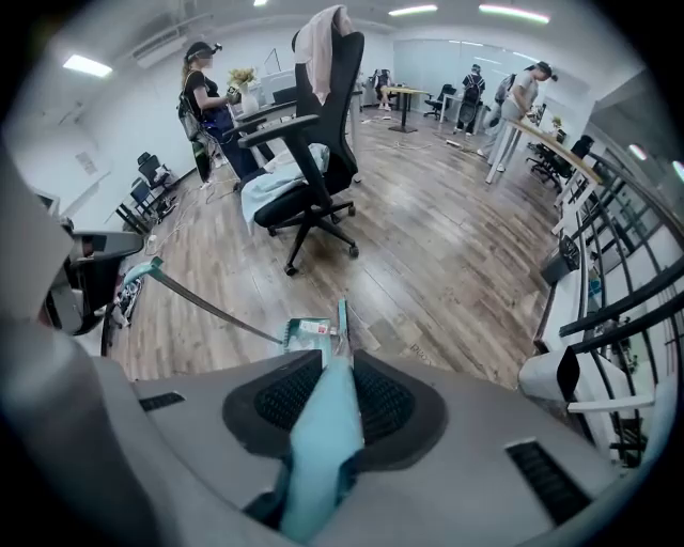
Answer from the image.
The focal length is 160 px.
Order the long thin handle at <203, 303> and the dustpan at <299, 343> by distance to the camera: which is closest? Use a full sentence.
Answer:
Comparing the long thin handle at <203, 303> and the dustpan at <299, 343>, the smaller distance from the camera belongs to the long thin handle.
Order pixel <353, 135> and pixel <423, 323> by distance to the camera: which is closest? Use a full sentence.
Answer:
Comparing pixel <353, 135> and pixel <423, 323>, the smaller distance from the camera belongs to pixel <423, 323>.
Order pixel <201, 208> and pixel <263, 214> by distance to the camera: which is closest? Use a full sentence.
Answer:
Comparing pixel <201, 208> and pixel <263, 214>, the smaller distance from the camera belongs to pixel <263, 214>.
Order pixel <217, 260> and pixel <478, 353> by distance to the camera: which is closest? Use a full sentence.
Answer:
Comparing pixel <217, 260> and pixel <478, 353>, the smaller distance from the camera belongs to pixel <478, 353>.
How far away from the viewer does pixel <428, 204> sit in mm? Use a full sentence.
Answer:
The depth of pixel <428, 204> is 1139 mm.
